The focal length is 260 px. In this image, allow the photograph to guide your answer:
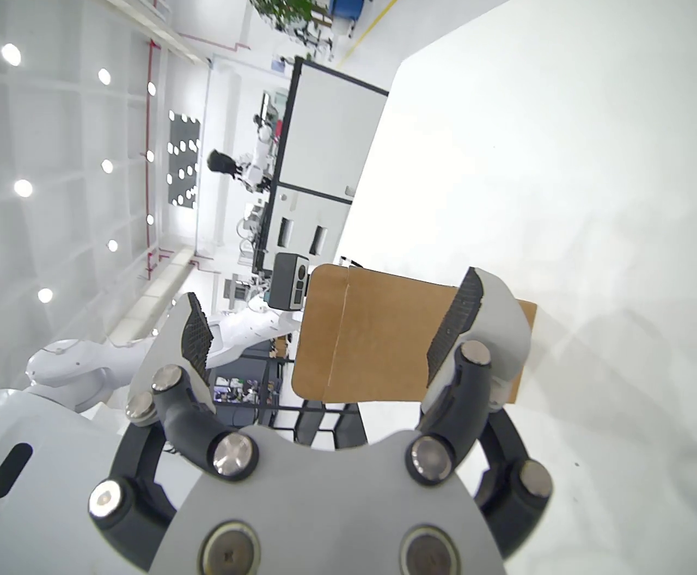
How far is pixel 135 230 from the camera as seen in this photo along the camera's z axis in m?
5.601

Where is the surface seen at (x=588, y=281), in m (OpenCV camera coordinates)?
(0.166, 0.003, 0.165)

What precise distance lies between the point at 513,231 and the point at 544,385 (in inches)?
5.10

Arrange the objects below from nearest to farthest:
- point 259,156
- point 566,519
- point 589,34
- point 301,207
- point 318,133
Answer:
point 566,519 < point 589,34 < point 318,133 < point 301,207 < point 259,156

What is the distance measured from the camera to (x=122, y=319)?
213.58 inches

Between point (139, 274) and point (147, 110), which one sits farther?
point (139, 274)

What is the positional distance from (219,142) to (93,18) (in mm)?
2716

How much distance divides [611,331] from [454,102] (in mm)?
339

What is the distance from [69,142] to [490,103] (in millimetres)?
5867

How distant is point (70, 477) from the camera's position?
0.296 metres

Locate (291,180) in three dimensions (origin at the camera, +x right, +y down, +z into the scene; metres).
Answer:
(-0.167, -0.326, 0.889)

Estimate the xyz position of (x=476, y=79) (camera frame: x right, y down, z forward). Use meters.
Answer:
(0.170, -0.244, 0.309)

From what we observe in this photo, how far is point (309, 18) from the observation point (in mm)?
4256

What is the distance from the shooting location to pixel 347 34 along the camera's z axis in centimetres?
450.8

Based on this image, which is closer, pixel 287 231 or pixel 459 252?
pixel 459 252

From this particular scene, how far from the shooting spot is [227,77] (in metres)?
5.158

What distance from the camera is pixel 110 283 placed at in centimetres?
512.6

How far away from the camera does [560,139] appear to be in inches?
7.76

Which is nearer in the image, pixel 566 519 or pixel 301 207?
pixel 566 519

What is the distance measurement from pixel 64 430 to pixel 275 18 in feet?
20.388

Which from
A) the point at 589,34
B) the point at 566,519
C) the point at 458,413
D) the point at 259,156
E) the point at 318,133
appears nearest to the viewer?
the point at 458,413

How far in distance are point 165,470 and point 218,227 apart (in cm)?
631.1

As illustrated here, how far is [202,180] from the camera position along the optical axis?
18.366 ft
